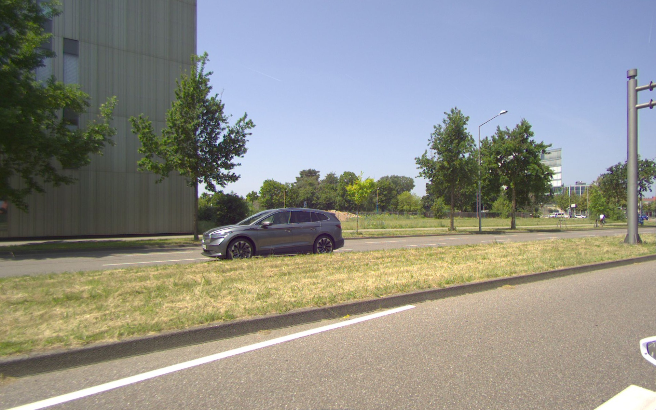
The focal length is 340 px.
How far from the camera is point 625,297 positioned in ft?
18.9

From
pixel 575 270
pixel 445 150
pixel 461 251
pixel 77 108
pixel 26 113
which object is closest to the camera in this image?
pixel 575 270

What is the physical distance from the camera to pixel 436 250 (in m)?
10.1

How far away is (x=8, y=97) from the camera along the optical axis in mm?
13023

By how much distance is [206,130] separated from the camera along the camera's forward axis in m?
19.2

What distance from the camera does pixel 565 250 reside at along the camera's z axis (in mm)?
10344

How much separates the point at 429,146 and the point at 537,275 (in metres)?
22.5

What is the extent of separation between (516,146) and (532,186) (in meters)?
5.27

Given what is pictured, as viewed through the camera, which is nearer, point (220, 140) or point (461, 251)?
point (461, 251)

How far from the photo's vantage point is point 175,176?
2400 cm

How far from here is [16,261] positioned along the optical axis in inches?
390

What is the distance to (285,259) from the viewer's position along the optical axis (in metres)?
8.19

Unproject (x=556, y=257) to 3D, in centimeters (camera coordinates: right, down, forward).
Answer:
(593, 125, 884)

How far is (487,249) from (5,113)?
17326 millimetres

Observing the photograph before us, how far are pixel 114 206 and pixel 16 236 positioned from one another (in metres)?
5.09

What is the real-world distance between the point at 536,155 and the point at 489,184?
4.82 metres

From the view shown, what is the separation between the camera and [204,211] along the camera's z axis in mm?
38611

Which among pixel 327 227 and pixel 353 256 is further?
pixel 327 227

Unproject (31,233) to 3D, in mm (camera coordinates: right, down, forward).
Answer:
(-17691, 1489, 19879)

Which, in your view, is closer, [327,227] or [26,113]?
[327,227]

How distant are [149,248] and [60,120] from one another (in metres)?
8.72

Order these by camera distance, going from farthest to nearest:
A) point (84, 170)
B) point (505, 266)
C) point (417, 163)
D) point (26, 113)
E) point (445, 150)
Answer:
point (417, 163), point (445, 150), point (84, 170), point (26, 113), point (505, 266)

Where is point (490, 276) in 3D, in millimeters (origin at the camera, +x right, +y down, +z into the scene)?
(3142, 1307, 6607)
